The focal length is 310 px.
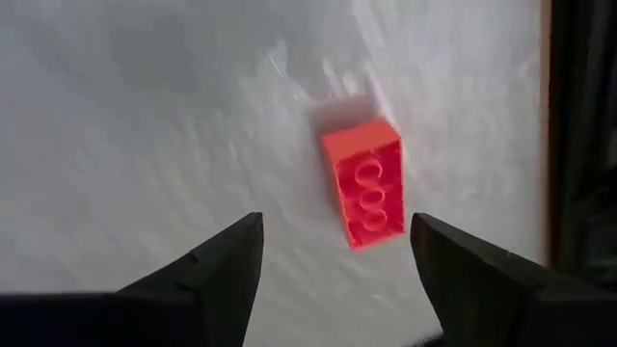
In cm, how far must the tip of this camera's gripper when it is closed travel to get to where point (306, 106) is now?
5.8

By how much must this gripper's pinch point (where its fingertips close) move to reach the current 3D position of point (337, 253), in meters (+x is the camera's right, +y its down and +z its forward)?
(0.009, 0.034, 0.097)

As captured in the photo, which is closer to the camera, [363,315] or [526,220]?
[526,220]

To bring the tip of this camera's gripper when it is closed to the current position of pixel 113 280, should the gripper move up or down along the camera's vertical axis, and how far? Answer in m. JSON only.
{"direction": "down", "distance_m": 0.042}

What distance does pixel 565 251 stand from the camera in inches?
9.75

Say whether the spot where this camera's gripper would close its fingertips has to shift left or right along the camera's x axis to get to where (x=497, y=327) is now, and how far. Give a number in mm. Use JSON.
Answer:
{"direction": "right", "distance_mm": 30}

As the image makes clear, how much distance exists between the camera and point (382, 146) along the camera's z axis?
0.430 feet

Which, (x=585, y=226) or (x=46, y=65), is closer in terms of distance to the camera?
(x=46, y=65)

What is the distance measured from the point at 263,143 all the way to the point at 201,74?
0.040 metres

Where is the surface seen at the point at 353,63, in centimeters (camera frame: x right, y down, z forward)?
(1.9, -4.7, 13.2)

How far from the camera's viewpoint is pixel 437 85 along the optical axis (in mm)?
147

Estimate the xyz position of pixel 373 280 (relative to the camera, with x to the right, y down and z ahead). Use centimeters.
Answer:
(4.9, 8.1, 23.5)

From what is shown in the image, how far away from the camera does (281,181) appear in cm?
16.0

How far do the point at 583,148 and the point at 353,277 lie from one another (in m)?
0.162

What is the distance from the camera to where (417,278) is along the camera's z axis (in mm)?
246

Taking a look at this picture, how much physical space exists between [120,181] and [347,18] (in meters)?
0.121

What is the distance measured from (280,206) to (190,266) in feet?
0.345

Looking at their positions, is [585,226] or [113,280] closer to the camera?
[113,280]

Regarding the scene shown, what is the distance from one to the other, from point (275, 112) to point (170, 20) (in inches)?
2.04

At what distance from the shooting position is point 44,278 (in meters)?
0.164

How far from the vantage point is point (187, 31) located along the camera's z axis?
0.112 metres

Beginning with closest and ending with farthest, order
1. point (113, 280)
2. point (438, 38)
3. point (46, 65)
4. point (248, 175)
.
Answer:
point (46, 65) < point (438, 38) < point (248, 175) < point (113, 280)

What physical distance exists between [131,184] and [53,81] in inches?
1.99

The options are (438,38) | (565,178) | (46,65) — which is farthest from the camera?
(565,178)

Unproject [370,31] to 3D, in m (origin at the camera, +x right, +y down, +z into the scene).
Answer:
(0.025, -0.058, 0.126)

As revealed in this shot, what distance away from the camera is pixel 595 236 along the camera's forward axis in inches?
9.08

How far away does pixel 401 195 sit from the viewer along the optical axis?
5.98 inches
